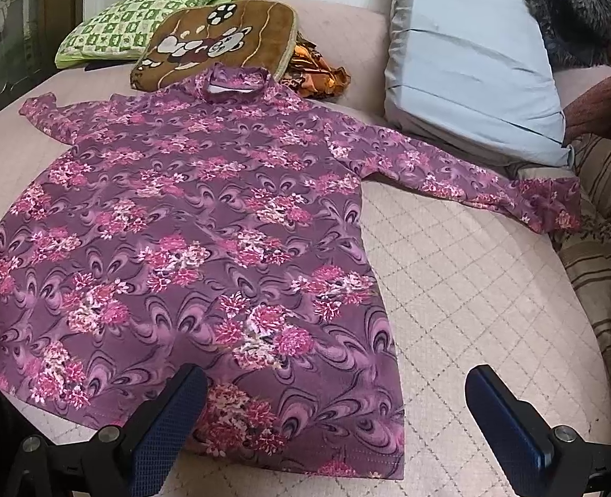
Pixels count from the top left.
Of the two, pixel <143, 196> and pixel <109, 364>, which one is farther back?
Pixel <143, 196>.
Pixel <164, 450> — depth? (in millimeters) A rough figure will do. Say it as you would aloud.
Seventy-two millimetres.
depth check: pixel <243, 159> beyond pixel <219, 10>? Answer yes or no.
No.
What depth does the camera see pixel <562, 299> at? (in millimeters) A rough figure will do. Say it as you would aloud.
Three hundred nine millimetres.
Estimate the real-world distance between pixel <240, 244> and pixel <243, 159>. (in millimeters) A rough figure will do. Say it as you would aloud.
One hundred fifty-three millimetres.
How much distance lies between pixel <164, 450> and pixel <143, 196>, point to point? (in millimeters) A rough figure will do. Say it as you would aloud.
Three hundred five millimetres.
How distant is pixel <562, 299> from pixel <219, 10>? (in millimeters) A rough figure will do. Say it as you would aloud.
Nine hundred one millimetres.
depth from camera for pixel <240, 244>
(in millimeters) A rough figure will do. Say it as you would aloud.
Three hundred two millimetres.
